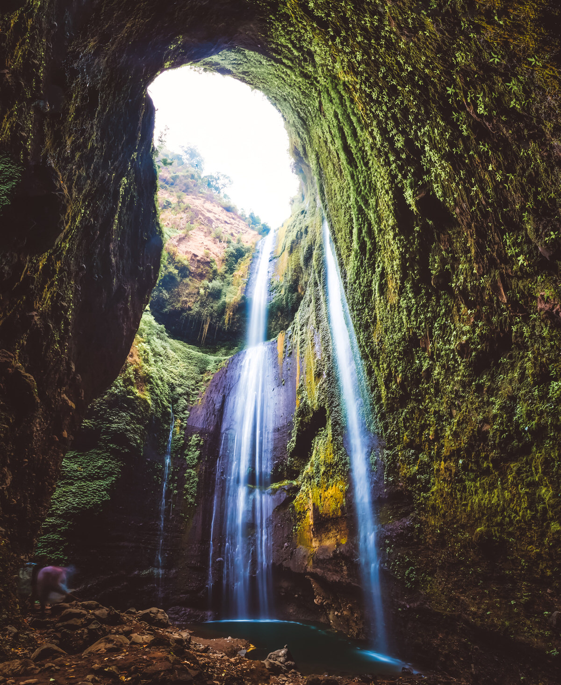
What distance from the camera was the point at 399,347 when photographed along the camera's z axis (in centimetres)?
685

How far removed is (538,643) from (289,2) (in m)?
10.9

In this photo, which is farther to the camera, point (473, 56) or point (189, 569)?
point (189, 569)

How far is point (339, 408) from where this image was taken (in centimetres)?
938

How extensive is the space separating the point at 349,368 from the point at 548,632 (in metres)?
6.29

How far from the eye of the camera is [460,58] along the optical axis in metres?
3.79

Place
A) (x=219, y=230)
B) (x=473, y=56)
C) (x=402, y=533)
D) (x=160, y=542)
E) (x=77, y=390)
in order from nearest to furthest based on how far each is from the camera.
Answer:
(x=473, y=56) → (x=402, y=533) → (x=77, y=390) → (x=160, y=542) → (x=219, y=230)

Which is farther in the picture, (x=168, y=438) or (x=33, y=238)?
(x=168, y=438)

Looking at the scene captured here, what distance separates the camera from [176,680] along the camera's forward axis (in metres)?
3.46

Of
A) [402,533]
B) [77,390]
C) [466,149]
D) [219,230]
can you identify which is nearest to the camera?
[466,149]

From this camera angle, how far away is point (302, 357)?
1244cm

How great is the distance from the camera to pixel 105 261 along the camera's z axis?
830 cm

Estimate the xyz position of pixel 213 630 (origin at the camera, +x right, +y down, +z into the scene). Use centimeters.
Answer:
(-171, 739, 857)

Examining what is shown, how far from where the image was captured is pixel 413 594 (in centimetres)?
586

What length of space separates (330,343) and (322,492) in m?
4.35

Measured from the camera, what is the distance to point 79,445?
30.2 ft

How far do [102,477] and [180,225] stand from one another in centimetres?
1807

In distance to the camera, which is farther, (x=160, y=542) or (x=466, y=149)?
(x=160, y=542)

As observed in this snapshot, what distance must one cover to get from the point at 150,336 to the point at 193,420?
14.4ft

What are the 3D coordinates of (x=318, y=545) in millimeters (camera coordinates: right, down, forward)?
(985, 5253, 8633)

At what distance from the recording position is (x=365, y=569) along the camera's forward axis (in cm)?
702

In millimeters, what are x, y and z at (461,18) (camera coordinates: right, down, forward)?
(1806, -3232, 3328)

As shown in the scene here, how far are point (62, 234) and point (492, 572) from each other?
26.9 ft
